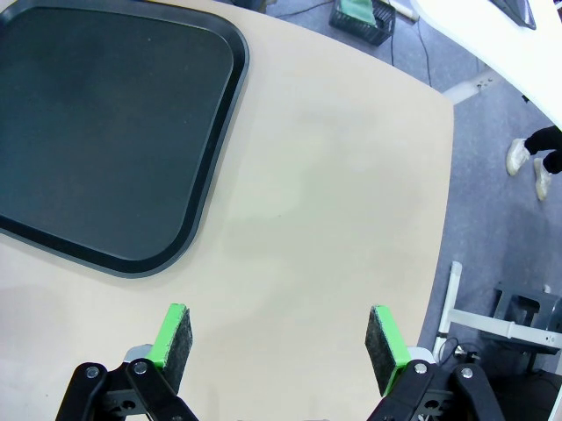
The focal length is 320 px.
Need to know if the spot at pixel column 415, row 128 is further from the camera than the spot at pixel column 161, row 165.
a. No b. Yes
Answer:
b.
Is the spot at pixel column 206, row 306 nearer the camera than the spot at pixel column 349, row 17, or is it the reverse?
a. the spot at pixel column 206, row 306 b. the spot at pixel column 349, row 17
Answer:
a.
Which has the lower depth value, the spot at pixel column 265, row 284 or the spot at pixel column 372, row 68?
a. the spot at pixel column 265, row 284 b. the spot at pixel column 372, row 68
Answer:
a.
Please determine how far apart the spot at pixel column 206, row 306 and the spot at pixel column 342, row 281 are.
a. 68 mm b. 133 mm c. 259 mm
Answer:
b.
Say the depth of the spot at pixel column 342, row 281.
a. 1335 mm b. 307 mm c. 2782 mm d. 640 mm
Answer:
b.
